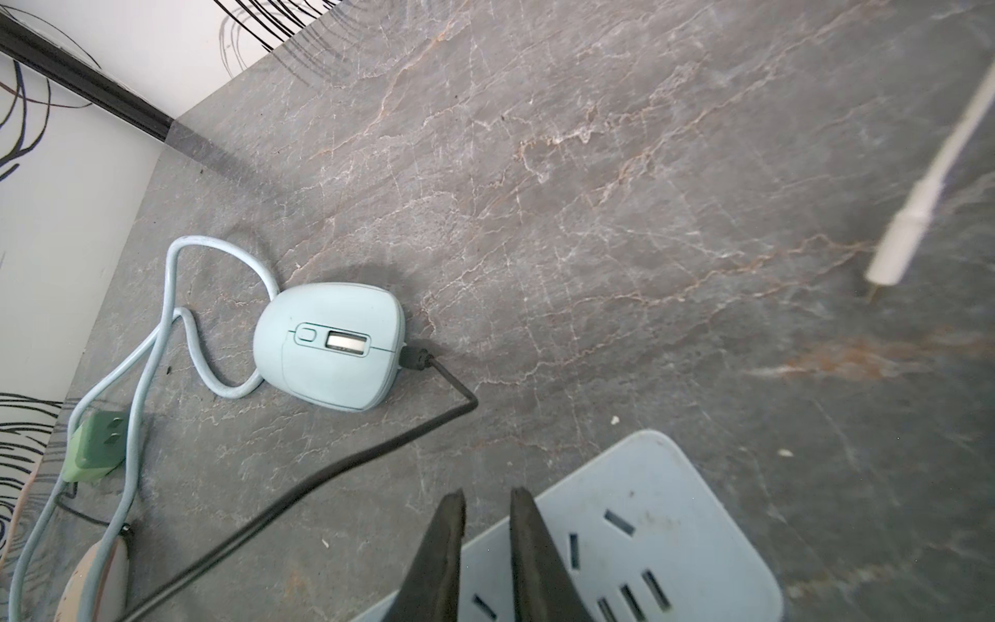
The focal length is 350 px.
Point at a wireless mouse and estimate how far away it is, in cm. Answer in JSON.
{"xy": [330, 345], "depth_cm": 16.2}
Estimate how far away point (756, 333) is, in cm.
11.1
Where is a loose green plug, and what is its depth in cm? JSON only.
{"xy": [97, 447], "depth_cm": 28.3}
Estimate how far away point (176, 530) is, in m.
0.233
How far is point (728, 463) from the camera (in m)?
0.105
